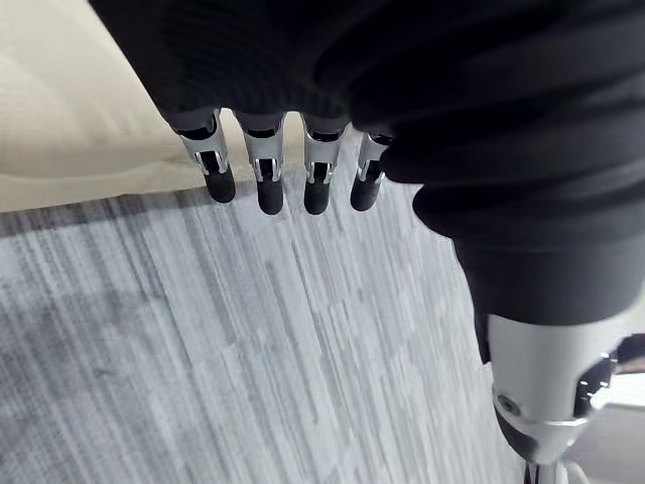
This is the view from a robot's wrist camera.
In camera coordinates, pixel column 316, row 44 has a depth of 5.6cm.
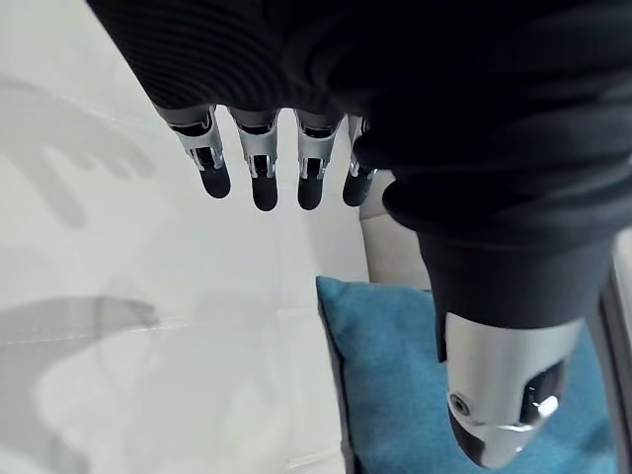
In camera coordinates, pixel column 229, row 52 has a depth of 6.6cm.
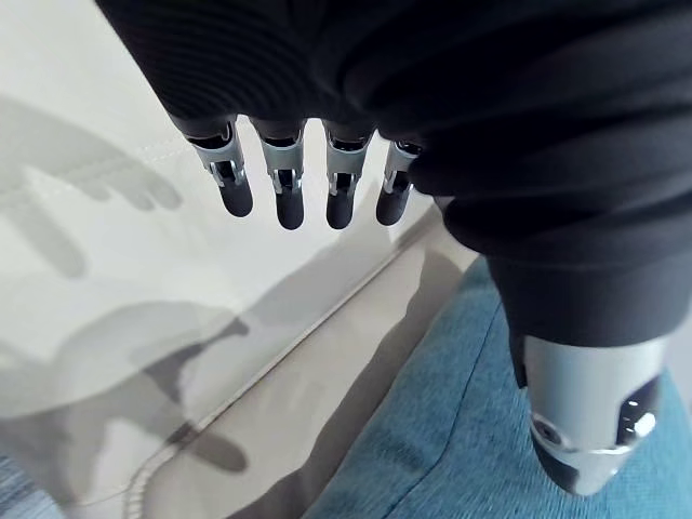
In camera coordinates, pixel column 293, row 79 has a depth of 6.7cm.
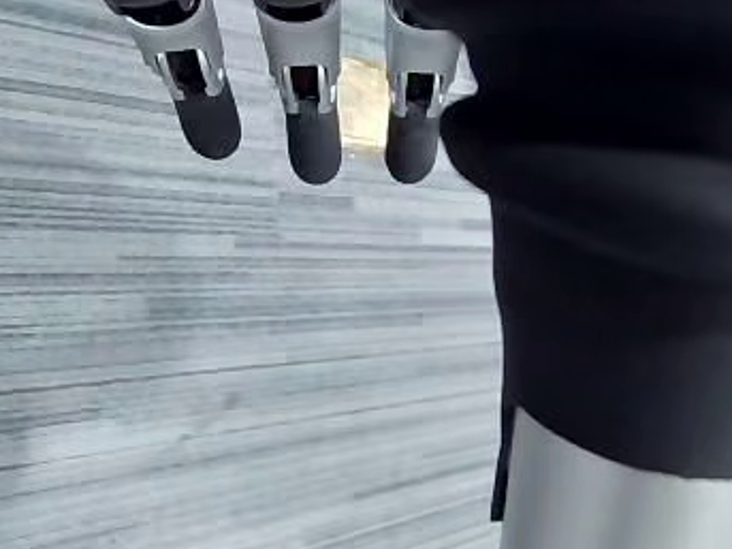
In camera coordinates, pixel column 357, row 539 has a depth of 68.2cm.
